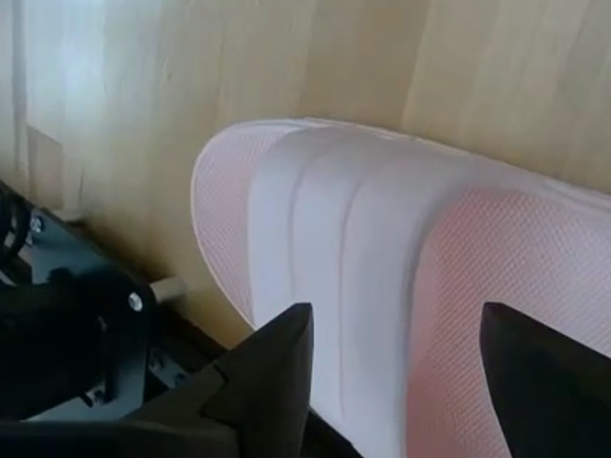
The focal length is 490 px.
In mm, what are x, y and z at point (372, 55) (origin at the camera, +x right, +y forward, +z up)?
(24, 172, 61)

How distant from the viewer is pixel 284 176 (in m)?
0.163

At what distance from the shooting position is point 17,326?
9.93 inches

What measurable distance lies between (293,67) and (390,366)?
0.394 ft

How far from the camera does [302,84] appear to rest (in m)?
0.193

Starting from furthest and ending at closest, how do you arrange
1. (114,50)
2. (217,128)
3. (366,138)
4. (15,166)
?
(15,166), (114,50), (217,128), (366,138)

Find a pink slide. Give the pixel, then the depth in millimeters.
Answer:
(457,293), 160 millimeters

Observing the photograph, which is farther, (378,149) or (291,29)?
(291,29)

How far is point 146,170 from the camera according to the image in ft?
0.878

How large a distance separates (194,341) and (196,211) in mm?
70

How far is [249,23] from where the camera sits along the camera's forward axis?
0.206 m

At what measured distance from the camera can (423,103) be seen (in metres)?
0.162

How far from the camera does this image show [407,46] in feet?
0.534

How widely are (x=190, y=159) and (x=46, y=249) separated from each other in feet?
0.425

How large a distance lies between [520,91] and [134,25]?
19.8 centimetres

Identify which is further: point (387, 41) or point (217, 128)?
point (217, 128)

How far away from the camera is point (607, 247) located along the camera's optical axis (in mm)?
133

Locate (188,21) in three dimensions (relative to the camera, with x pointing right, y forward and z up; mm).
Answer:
(-53, 229, 94)
